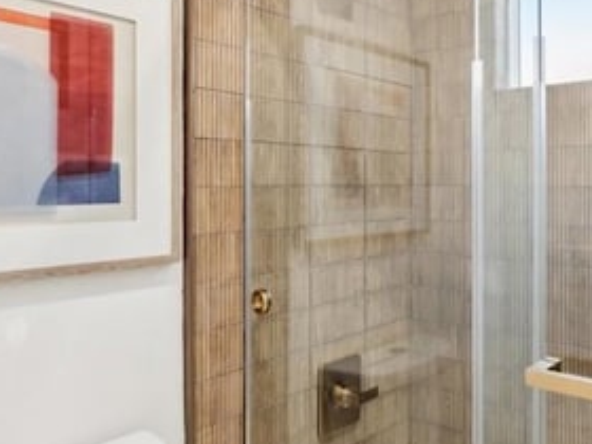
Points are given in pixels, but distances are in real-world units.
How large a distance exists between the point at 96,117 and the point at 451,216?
73 centimetres

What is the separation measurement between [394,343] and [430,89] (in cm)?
58

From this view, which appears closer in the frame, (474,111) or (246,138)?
(474,111)

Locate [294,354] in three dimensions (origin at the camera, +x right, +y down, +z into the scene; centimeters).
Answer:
(1, 32, 156)

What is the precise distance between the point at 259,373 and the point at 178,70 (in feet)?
2.42

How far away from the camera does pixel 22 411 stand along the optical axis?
125 cm

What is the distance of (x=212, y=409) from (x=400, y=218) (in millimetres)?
621

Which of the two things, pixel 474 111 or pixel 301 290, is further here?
pixel 301 290

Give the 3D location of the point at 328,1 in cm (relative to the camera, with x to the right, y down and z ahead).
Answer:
(8, -52, 143)

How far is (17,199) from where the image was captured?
47.6 inches

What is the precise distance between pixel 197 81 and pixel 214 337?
58 centimetres

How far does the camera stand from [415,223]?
53.1 inches

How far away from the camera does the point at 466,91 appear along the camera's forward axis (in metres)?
1.22

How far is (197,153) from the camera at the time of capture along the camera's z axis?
1.46 m

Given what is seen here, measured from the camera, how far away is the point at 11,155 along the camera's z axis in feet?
3.92

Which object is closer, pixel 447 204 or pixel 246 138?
pixel 447 204

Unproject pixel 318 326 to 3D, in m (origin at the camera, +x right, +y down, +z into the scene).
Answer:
(0.07, 0.25, 1.52)

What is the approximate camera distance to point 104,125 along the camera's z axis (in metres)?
1.31

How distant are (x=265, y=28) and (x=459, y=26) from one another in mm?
510

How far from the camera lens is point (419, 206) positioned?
134 cm

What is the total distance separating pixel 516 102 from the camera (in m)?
1.17
